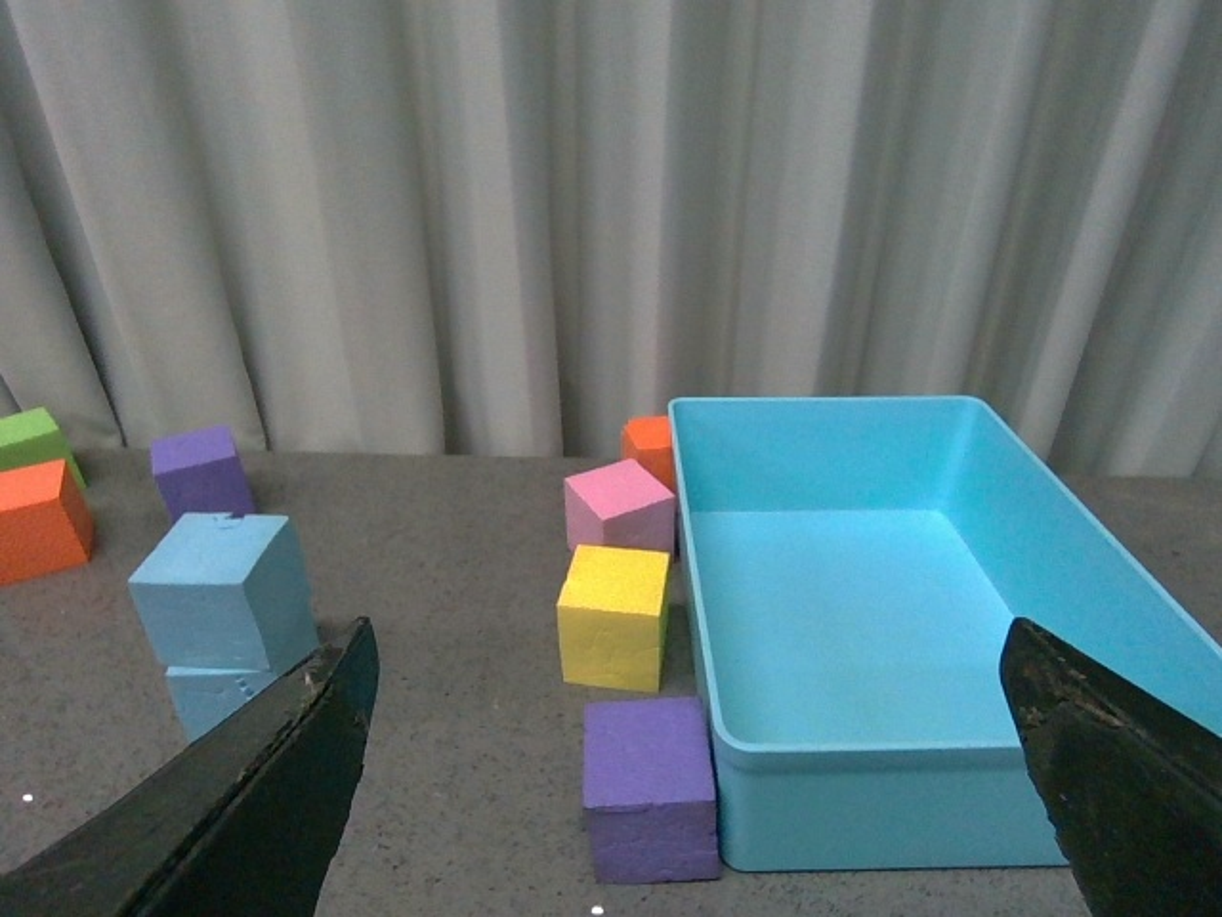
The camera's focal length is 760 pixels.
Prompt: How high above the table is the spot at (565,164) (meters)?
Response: approximately 0.255 meters

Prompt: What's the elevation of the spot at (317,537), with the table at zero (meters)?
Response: approximately 0.000 meters

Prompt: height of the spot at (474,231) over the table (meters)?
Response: approximately 0.209 meters

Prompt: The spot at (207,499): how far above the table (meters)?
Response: approximately 0.030 meters

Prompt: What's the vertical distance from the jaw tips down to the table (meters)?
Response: approximately 0.277 meters

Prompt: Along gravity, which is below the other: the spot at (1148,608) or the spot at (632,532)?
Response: the spot at (632,532)

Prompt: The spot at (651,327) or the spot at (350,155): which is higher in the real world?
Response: the spot at (350,155)

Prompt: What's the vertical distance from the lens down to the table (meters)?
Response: approximately 0.346 meters

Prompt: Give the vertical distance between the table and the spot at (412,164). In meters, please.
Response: approximately 0.257 meters

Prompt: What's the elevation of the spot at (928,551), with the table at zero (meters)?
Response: approximately 0.000 meters

